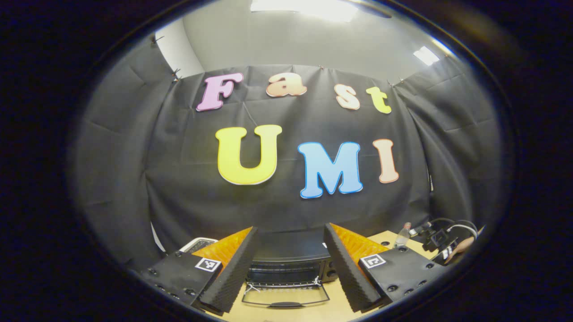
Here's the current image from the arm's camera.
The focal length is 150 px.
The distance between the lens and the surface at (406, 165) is 78.2cm.
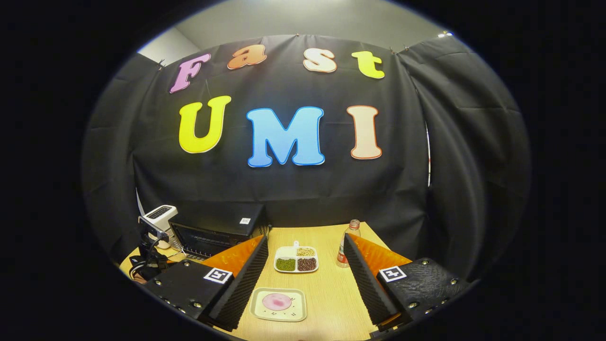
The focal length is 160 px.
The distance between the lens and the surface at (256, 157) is 63.8cm.
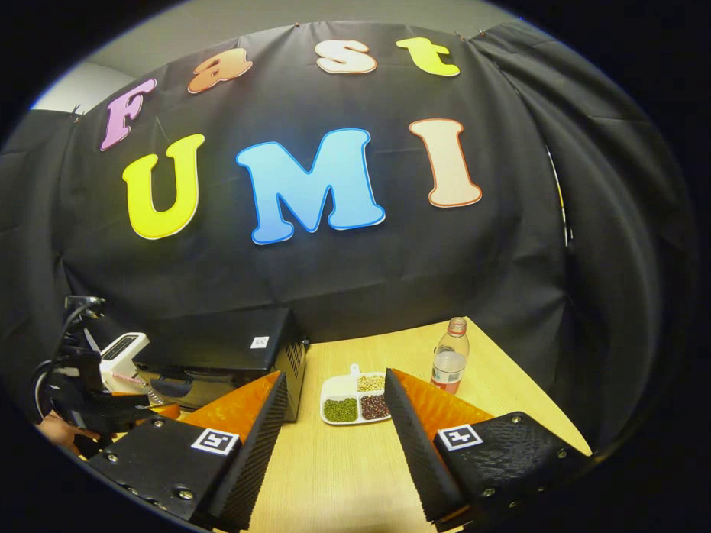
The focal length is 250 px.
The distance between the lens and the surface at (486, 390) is 40.3cm.
